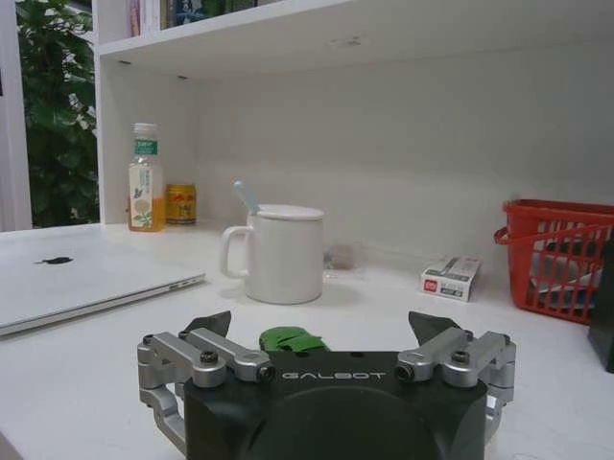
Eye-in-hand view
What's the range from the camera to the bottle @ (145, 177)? 27.3in.
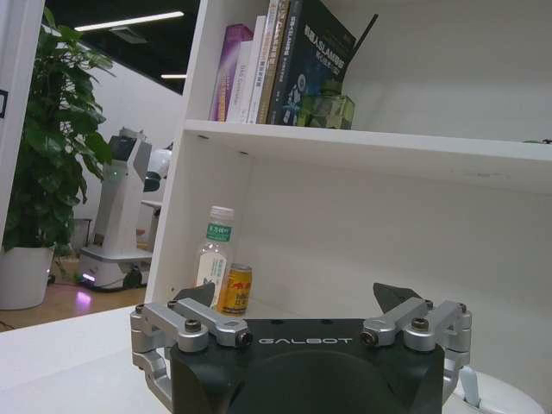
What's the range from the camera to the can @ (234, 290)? 25.1in.
